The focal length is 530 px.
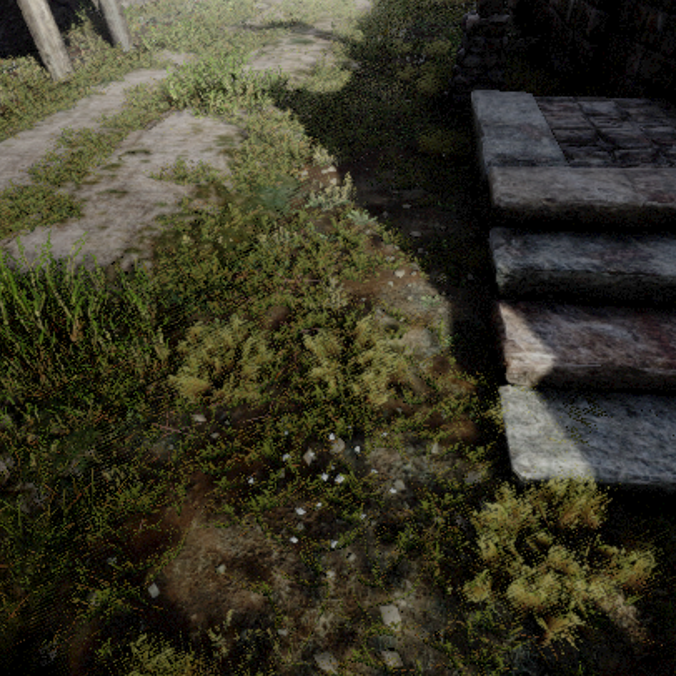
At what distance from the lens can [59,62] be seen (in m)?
9.36

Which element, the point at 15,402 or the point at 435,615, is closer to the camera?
the point at 435,615

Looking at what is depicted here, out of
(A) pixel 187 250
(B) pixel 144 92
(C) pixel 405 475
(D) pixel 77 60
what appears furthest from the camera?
(D) pixel 77 60

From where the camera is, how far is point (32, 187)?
19.6 feet

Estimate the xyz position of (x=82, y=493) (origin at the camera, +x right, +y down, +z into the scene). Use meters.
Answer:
(-1.51, 0.93, 3.10)

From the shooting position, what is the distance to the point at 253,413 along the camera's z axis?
3.72 m

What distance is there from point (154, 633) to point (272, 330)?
238 cm

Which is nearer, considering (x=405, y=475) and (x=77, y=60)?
(x=405, y=475)

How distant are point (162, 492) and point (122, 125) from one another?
5.97 metres

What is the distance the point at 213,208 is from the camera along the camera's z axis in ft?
18.1

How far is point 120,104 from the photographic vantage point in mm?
8119

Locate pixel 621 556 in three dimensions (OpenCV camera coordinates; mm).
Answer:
(1487, 1153, 2757)

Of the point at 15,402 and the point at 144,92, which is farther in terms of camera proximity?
the point at 144,92

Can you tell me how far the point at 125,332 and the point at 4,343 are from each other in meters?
0.84

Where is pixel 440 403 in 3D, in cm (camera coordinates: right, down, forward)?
(72, 47, 371)

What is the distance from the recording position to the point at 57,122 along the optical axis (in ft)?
24.4

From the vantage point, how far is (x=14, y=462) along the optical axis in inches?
125

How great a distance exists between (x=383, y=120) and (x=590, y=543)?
673 cm

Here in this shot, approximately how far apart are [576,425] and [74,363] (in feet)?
11.5

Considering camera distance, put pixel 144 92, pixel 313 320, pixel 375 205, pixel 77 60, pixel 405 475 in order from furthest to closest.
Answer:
pixel 77 60 > pixel 144 92 > pixel 375 205 > pixel 313 320 > pixel 405 475

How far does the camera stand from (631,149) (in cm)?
537

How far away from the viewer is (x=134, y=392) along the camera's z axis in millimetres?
3750

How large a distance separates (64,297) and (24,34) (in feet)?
34.5
